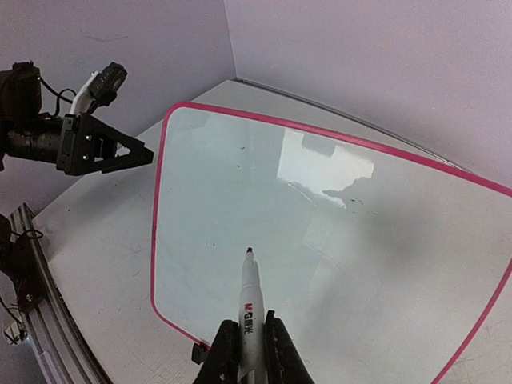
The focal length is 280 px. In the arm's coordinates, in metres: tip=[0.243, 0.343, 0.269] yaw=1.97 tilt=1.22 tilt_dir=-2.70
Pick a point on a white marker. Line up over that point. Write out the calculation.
White marker: at (251, 371)
Where the gripper would land: (256, 329)
Error right in the picture ~ 0.000 m
Error up in the picture ~ -0.018 m
Picture right, in the arm's axes = (cos(yaw), sin(yaw)) = (cos(1.97), sin(1.97)) = (-0.389, 0.921)
Picture up, in the arm's axes = (-sin(yaw), cos(yaw)) = (-0.921, -0.389)
Move = error right * picture right + error up * picture up = 0.000 * (-0.389, 0.921) + (-0.018) * (-0.921, -0.389) = (0.017, 0.007) m
New position = tip + move = (0.243, 0.343) + (0.017, 0.007) = (0.260, 0.350) m
Distance to move = sqrt(0.017**2 + 0.007**2) = 0.018 m
Lined up to begin with (within 0.02 m)? 0.018 < 0.02, so yes
